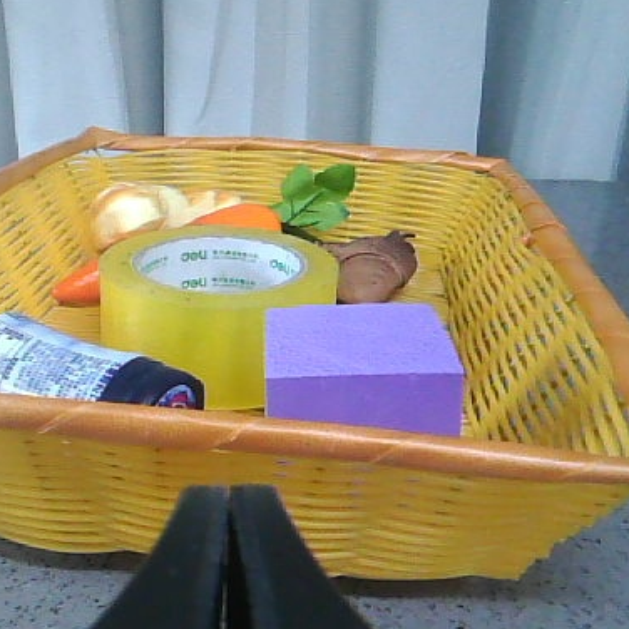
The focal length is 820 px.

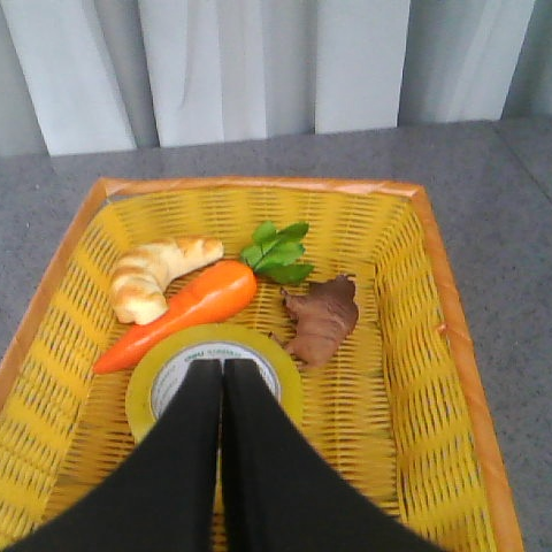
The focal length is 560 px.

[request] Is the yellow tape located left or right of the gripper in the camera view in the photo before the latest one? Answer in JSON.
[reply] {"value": "left"}
